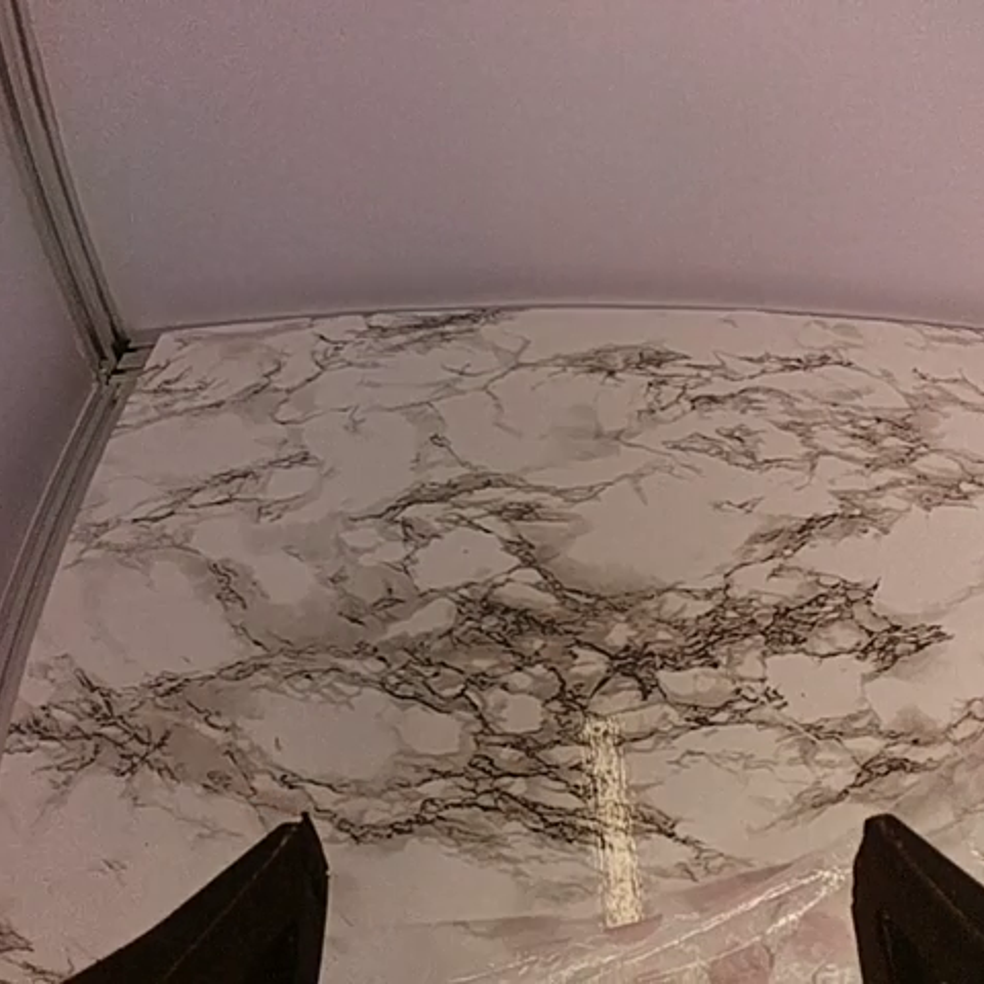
If the left and right halves of the photo were swapped, would the part of the bag seen at 732,923 end up in the left half? yes
If you ran np.fliplr on the photo, which side would the bag seen at 732,923 appear on, right or left? left
